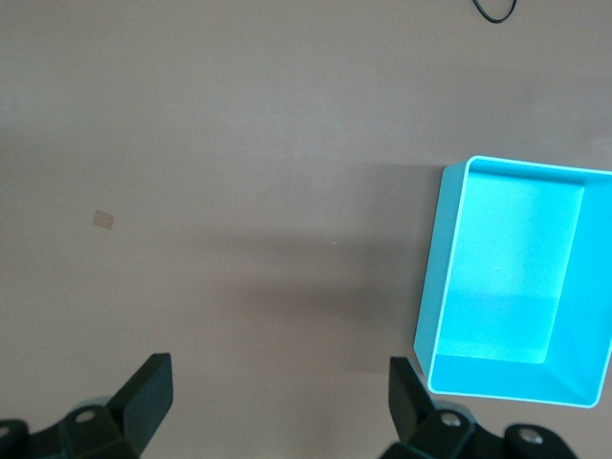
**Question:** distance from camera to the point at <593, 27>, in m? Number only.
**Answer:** 0.527

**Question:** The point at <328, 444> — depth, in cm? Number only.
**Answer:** 61.7

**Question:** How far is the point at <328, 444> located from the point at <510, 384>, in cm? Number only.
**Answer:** 30.4

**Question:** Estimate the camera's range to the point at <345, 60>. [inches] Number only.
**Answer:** 20.8

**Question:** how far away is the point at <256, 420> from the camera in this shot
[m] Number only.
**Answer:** 0.609

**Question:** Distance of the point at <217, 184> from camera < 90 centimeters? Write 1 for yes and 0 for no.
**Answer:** 1

